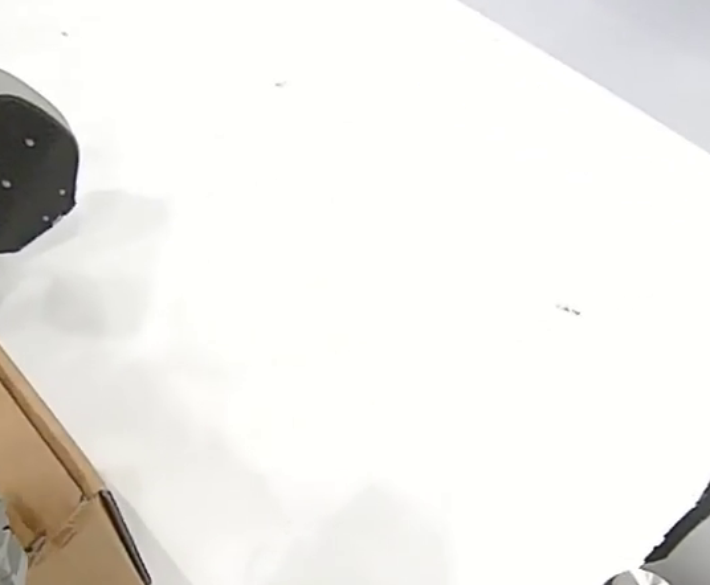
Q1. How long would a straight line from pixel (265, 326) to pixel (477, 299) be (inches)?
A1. approximately 3.5 in

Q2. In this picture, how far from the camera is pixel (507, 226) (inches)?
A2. approximately 11.7 in

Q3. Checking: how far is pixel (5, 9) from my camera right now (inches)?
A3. approximately 13.8 in

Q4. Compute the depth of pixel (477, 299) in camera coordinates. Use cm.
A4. approximately 27.0 cm

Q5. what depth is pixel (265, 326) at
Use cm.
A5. approximately 24.8 cm

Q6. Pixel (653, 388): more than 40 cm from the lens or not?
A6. no

